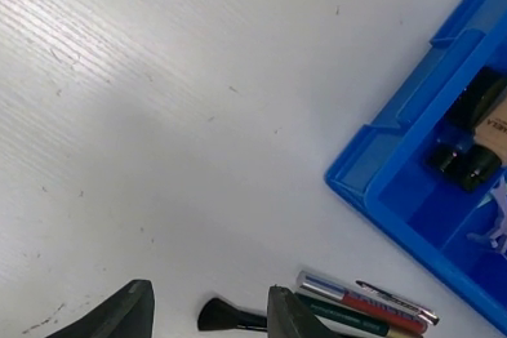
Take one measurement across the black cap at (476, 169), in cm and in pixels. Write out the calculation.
Physical size ≈ 2.3 cm
Edge pixels: (463, 156), (486, 179)
Size in the image = √((486 - 463)² + (179 - 156)²) = 33 px
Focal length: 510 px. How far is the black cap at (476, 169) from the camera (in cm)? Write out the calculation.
Distance from the camera = focal length · physical size / size in the image = 510 · 2.3 / 33 = 35.5 cm
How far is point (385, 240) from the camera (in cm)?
43.2
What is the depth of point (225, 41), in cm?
36.2
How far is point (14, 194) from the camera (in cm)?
36.4
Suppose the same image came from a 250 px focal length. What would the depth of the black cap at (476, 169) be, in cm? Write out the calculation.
Distance from the camera = focal length · physical size / size in the image = 250 · 2.3 / 33 = 17.4 cm
